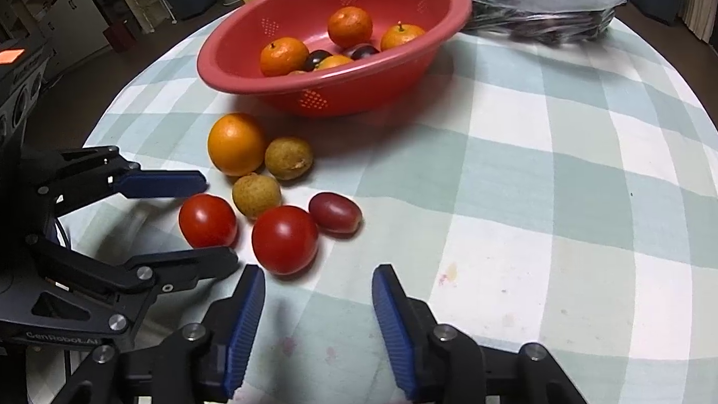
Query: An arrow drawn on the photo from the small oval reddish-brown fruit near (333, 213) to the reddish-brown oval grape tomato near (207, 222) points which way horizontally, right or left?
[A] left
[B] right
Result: A
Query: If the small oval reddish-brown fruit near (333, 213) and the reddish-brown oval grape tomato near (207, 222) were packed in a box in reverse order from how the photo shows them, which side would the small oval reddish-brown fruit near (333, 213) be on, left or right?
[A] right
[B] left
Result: B
